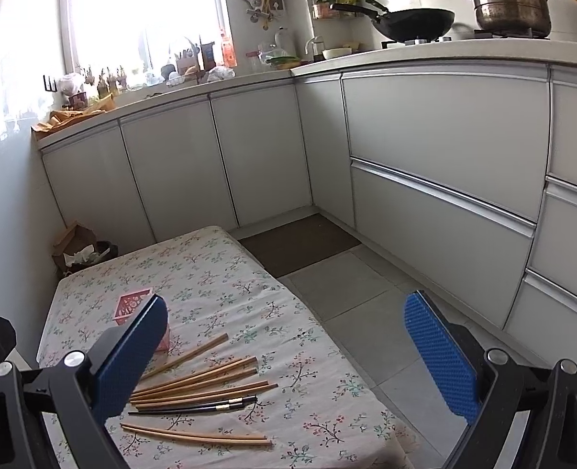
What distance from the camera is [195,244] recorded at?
2.738 feet

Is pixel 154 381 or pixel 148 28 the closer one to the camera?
pixel 154 381

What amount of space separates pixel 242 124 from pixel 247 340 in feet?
3.22

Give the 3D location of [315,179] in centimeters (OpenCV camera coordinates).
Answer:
(12.9, -26.0, 138.9)

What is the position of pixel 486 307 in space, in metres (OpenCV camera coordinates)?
(0.536, 0.206, 0.653)

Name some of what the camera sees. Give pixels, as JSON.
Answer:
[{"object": "holder", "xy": [129, 305]}]

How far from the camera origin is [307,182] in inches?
57.25

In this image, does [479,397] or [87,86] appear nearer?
[479,397]

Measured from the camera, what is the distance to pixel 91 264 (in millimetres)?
878

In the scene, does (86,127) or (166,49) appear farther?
(166,49)

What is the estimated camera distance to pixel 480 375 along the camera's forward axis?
0.06 meters

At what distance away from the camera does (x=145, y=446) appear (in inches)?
12.21

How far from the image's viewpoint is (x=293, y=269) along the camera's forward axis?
120.0 cm

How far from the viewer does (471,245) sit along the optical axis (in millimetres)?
656

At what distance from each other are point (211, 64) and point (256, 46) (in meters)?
0.30

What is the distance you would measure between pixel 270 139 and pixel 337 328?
33.91 inches

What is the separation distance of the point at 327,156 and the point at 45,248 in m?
1.20

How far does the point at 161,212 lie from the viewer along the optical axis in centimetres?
121.2
